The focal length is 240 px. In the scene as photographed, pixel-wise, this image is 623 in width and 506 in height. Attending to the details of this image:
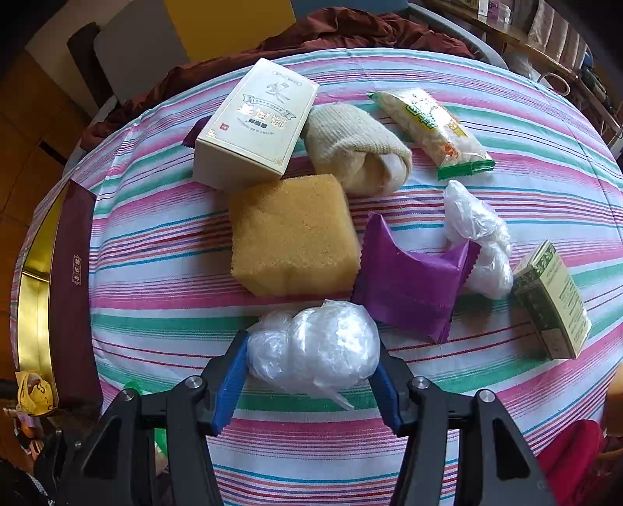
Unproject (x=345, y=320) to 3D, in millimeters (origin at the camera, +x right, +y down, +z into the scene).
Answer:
(15, 19, 93)

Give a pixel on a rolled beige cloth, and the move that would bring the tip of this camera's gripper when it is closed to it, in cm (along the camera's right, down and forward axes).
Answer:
[357,147], offset (2.6, -10.3, -1.5)

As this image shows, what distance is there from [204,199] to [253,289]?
3.83 inches

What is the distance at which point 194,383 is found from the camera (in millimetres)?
74

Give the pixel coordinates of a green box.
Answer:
[553,299]

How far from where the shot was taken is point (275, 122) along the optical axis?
0.398ft

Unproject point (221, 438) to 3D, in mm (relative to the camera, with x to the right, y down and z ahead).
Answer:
(-53, 104, 117)

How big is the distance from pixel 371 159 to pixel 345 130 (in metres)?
0.024

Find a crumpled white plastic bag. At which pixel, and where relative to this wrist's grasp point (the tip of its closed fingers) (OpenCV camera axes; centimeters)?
(316,346), offset (0.3, -0.8, -4.0)

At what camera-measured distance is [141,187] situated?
19.6 centimetres

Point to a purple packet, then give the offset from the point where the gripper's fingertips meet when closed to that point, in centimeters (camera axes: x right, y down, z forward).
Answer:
(412, 280), offset (4.4, -3.3, -3.3)

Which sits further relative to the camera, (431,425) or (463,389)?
(463,389)

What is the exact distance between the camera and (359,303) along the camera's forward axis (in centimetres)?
11.3

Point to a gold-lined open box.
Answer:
(69, 252)

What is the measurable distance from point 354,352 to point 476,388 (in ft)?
0.294

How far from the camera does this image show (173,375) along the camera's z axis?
0.439ft

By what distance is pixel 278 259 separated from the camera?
110mm

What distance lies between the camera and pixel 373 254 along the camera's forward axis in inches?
4.15

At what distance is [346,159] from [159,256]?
15.3 centimetres

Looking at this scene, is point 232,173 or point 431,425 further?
point 232,173

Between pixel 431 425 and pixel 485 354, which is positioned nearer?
pixel 431 425

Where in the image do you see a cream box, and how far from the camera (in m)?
(257,124), 0.116 m

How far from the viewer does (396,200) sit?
0.145 metres
